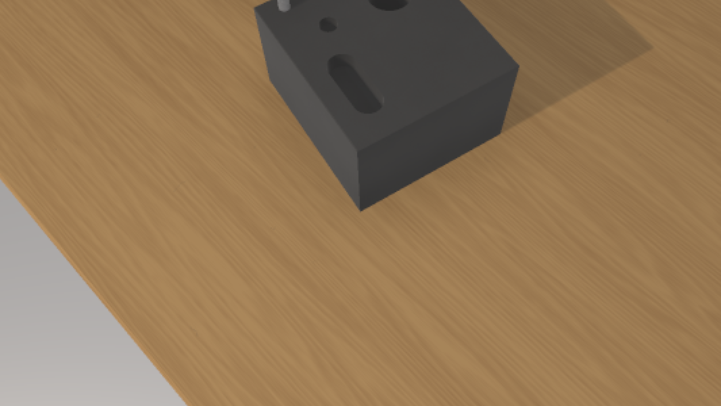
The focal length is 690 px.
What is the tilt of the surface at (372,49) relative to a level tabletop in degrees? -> 0 deg.
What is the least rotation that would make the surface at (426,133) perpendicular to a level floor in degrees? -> 0 deg.
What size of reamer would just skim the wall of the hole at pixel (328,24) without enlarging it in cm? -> 1.0 centimeters.
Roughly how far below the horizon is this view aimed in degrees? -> 62 deg.
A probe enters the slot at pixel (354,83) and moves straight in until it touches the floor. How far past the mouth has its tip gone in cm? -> 0.9 centimeters.
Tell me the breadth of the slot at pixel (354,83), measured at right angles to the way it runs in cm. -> 1.5 centimeters.
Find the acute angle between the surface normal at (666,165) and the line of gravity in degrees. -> 0 deg.
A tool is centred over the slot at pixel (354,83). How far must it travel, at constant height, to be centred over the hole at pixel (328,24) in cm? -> 3.8 centimeters.
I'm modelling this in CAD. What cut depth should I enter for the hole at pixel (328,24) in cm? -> 0.5 centimeters.
